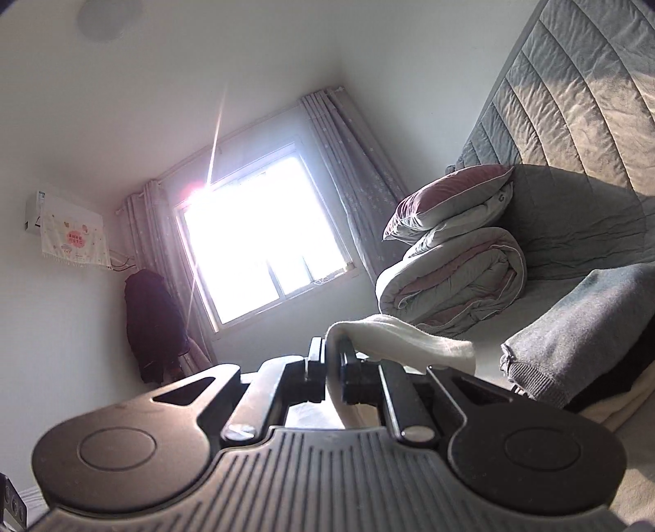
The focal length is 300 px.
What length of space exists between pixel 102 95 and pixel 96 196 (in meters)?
1.281

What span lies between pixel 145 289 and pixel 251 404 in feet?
9.243

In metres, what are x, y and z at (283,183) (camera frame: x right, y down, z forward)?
(-0.440, -0.849, 2.846)

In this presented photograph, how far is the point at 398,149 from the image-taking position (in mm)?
2255

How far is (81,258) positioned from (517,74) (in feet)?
9.305

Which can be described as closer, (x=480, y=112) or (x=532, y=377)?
(x=532, y=377)

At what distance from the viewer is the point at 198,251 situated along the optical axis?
2.824 metres

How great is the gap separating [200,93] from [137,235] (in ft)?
5.014

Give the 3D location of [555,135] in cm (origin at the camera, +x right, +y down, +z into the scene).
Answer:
(61.5, -37.0, 59.6)

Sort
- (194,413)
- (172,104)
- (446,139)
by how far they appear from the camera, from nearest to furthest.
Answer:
1. (194,413)
2. (446,139)
3. (172,104)

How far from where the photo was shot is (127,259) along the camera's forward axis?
8.317 ft

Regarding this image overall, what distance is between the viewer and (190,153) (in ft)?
8.767

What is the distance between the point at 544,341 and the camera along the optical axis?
251 millimetres

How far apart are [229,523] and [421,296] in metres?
0.920

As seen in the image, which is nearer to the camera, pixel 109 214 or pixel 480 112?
pixel 480 112

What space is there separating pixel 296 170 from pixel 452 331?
2408mm

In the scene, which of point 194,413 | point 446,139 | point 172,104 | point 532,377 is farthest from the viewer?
point 172,104

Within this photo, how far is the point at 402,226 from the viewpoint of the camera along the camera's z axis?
125.2cm

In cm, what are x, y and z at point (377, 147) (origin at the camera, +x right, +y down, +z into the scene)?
(42.9, -110.1, 253.3)

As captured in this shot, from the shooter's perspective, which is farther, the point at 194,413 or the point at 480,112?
the point at 480,112

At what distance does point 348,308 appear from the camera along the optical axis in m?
2.503

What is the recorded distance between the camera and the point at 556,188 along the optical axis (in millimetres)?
660

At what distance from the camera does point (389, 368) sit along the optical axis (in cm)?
9.6
